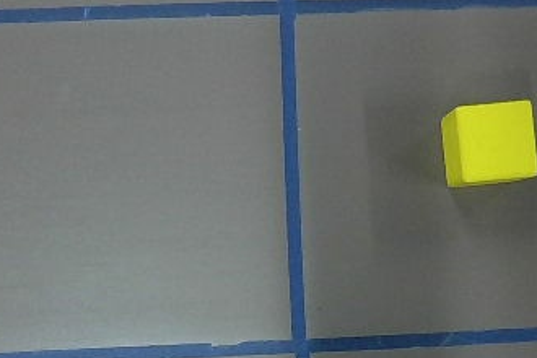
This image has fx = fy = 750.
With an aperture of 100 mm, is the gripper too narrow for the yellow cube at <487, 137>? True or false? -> false
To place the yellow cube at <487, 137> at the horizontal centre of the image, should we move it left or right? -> left
